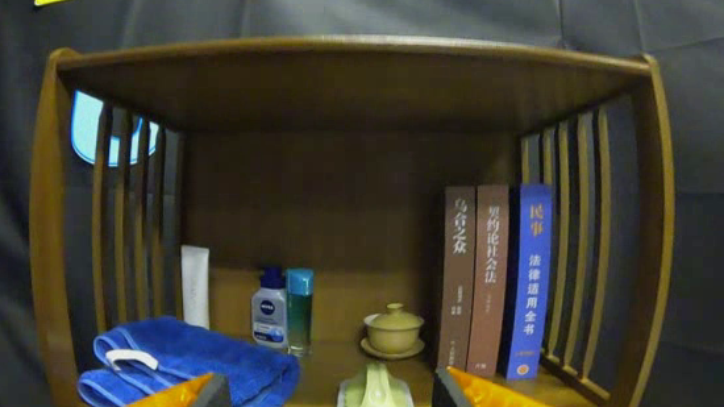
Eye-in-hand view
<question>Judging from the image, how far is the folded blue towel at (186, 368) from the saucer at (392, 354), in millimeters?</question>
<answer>296 millimetres</answer>
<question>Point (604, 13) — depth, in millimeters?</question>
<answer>1023 millimetres</answer>
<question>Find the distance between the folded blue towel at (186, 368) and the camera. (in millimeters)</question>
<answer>363 millimetres</answer>
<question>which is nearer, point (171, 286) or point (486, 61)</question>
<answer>point (486, 61)</answer>
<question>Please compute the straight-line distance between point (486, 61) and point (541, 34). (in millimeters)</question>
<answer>1018 millimetres</answer>
